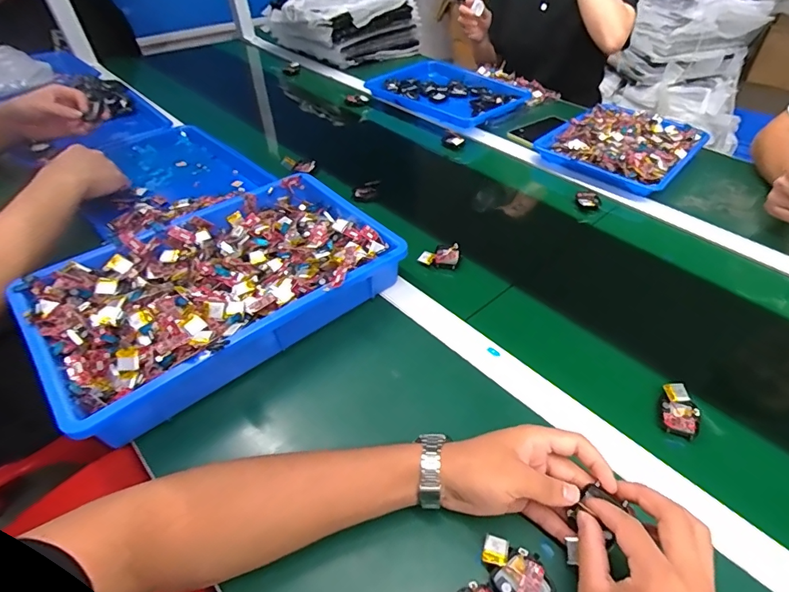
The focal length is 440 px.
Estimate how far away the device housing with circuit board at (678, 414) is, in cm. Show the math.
Opposite edges: (680, 382), (680, 436)
Physical span ≈ 5.7 cm
Span in pixels = 436 - 382 = 54 px
Depth = focal length · physical span / span in pixels = 440 · 5.7 / 54 = 46.4 cm
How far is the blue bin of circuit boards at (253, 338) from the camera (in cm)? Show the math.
Opposite edges: (38, 376), (400, 237)
Physical span ≈ 46.1 cm
Span in pixels = √((400 - 38)² + (376 - 237)²) = 388 px
Depth = focal length · physical span / span in pixels = 440 · 46.1 / 388 = 52.3 cm
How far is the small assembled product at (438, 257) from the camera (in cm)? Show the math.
Opposite edges: (416, 260), (460, 254)
Physical span ≈ 6.2 cm
Span in pixels = √((460 - 416)² + (260 - 254)²) = 44 px
Depth = focal length · physical span / span in pixels = 440 · 6.2 / 44 = 62.0 cm
